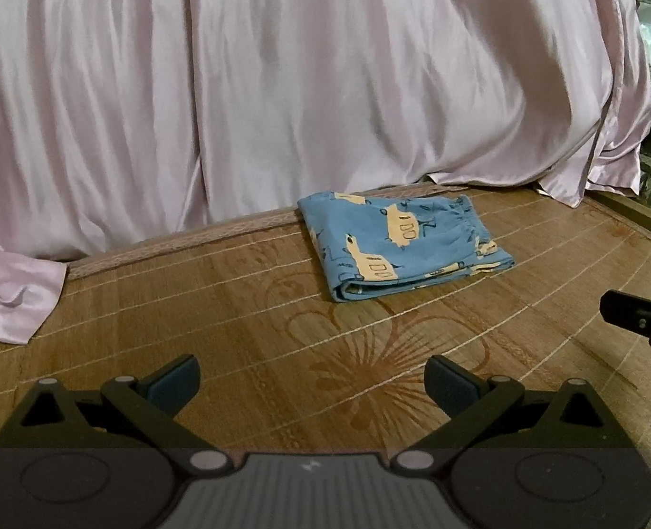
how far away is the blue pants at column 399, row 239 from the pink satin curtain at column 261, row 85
26.4 centimetres
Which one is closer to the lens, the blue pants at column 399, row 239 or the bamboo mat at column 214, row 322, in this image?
The bamboo mat
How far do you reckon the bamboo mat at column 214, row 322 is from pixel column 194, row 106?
28.9 centimetres
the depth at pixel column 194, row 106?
40.3 centimetres
